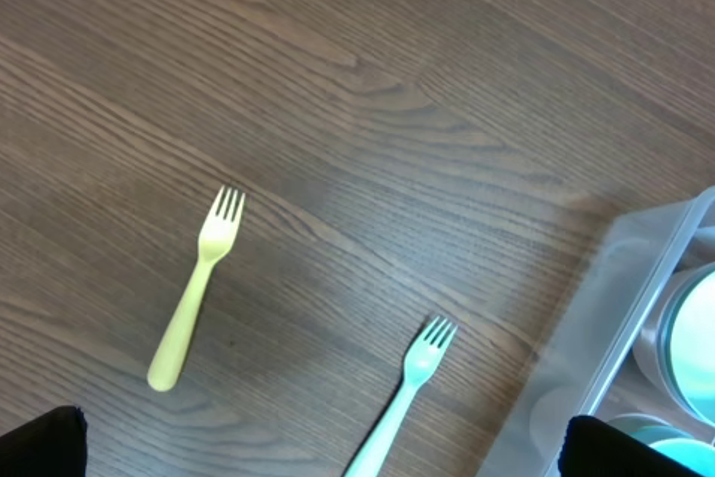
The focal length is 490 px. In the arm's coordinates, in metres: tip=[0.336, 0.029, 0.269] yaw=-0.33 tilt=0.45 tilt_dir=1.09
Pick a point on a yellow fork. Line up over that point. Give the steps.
Yellow fork: pixel (217, 234)
Where the gripper would land: (301, 301)
Error right in the image ~ -0.063 m
Error up in the image ~ 0.051 m
Image right, in the arm's axes = (cos(yaw), sin(yaw)) = (cos(-0.33), sin(-0.33)) = (0.946, -0.324)
Image up, in the arm's axes = (-sin(yaw), cos(yaw)) = (0.324, 0.946)
Move = error right * image right + error up * image up = -0.063 * (0.946, -0.324) + 0.051 * (0.324, 0.946) = (-0.043, 0.069) m
Goal = tip + move = (0.336, 0.029) + (-0.043, 0.069) = (0.293, 0.098) m
Distance to move = sqrt((-0.043)**2 + 0.069**2) = 0.081 m
Lined up already (within 0.02 m)? 0.081 >= 0.02, so no
